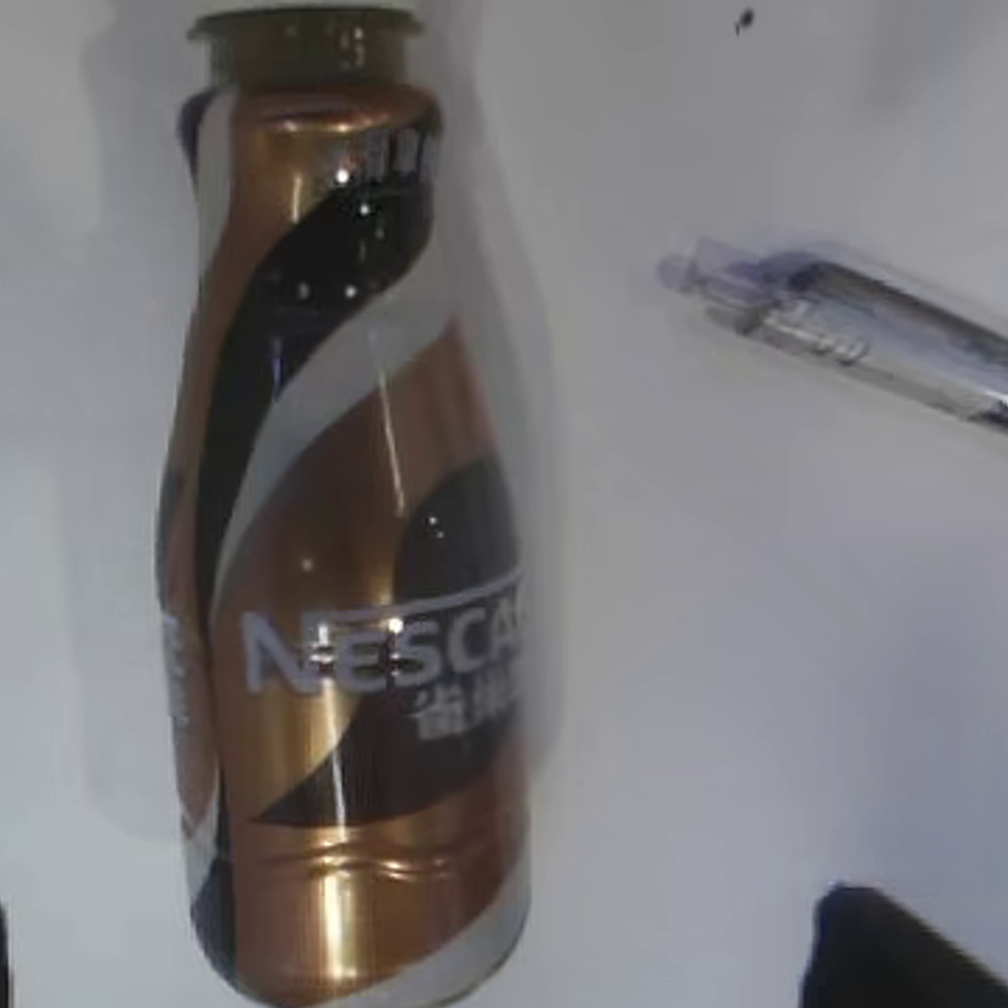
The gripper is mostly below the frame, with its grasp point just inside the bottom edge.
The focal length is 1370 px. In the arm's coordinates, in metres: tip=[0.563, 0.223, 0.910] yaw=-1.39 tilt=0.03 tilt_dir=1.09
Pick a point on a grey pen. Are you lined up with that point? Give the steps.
Grey pen: pixel (833, 315)
Spot straight below the gripper: (417, 661)
Gap right in the picture ≈ 0.067 m
Gap up in the picture ≈ 0.042 m
Picture right, in the arm's axes = (cos(yaw), sin(yaw)) = (cos(-1.39), sin(-1.39)) = (0.180, -0.984)
Picture up, in the arm's axes = (-sin(yaw), cos(yaw)) = (0.984, 0.180)
Move = gap right · picture right + gap up · picture up = 0.067 · (0.180, -0.984) + 0.042 · (0.984, 0.180) = (0.053, -0.058) m
Goal = tip + move = (0.563, 0.223) + (0.053, -0.058) = (0.616, 0.165) m
Length of the move = √(0.053² + (-0.058)²) = 0.079 m
Lined up (within 0.02 m)? 0.079 ≥ 0.02, so no
